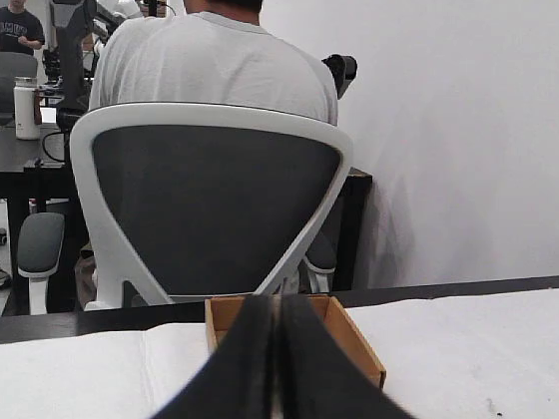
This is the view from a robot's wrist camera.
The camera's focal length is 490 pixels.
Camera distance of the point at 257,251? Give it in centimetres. Maybe 85.2 centimetres.
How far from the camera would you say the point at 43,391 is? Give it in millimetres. Around 445 millimetres.
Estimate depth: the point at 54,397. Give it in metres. About 0.439 metres.
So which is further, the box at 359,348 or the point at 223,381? The box at 359,348 is the farther one.
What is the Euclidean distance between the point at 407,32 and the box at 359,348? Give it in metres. The distance is about 1.116 metres.
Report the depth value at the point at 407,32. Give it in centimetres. It's 137.7 centimetres away.
